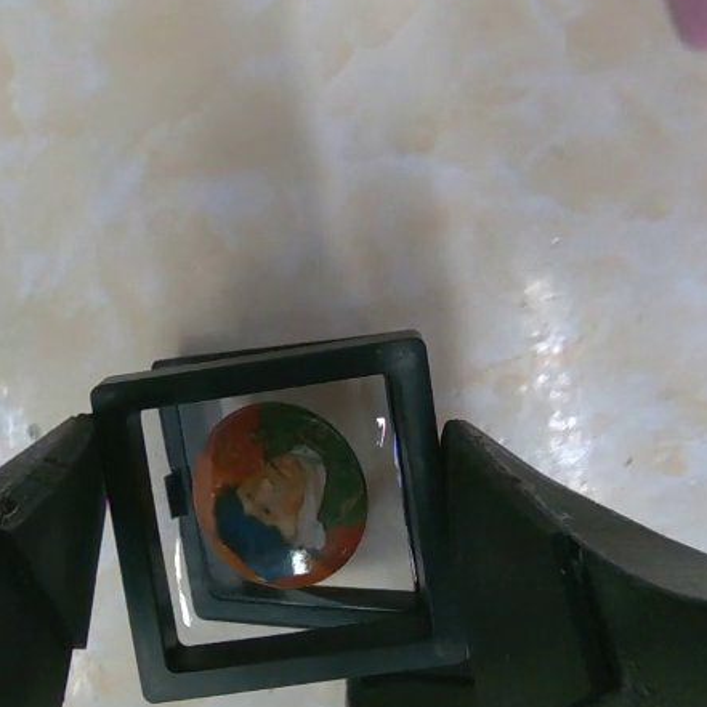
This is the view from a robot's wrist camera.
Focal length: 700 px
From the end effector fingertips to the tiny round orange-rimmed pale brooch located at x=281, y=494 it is 1.3 cm.
